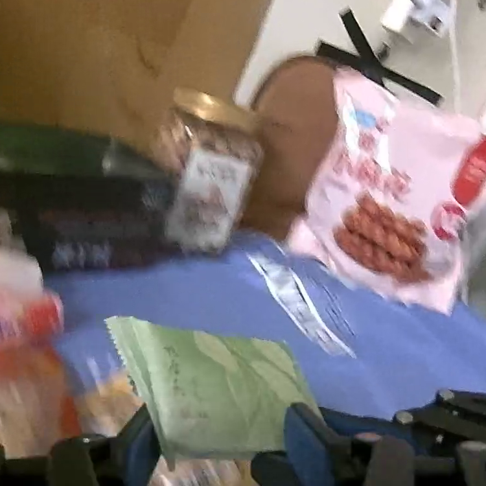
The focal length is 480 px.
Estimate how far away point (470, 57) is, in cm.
58.8
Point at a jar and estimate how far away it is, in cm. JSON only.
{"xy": [207, 142], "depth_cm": 41.9}
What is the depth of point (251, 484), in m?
0.23
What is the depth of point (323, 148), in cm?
54.5
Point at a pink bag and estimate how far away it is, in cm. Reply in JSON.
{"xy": [405, 172], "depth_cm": 48.7}
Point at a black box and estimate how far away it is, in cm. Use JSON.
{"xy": [78, 201], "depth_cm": 32.3}
